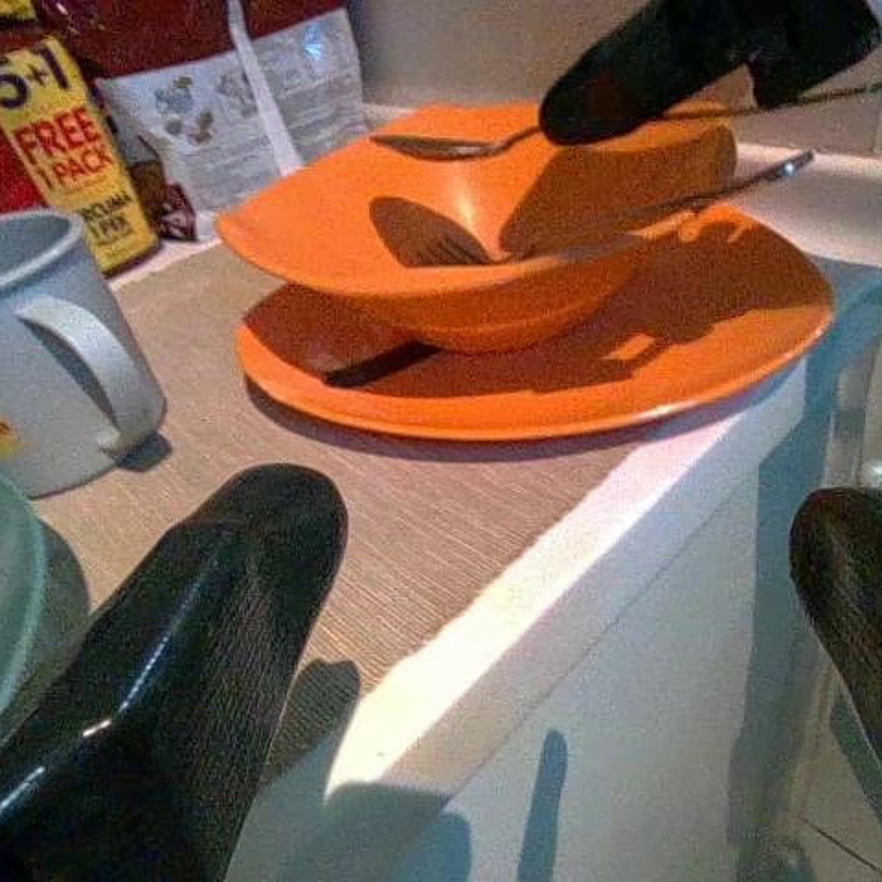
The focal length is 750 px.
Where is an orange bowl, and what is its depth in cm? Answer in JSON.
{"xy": [337, 228], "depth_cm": 31.2}
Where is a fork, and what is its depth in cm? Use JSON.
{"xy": [447, 248], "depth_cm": 33.6}
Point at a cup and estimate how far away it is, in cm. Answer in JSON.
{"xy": [30, 381], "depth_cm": 23.8}
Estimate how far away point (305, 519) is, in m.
0.09
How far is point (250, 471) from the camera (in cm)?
9.2
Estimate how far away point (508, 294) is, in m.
0.23
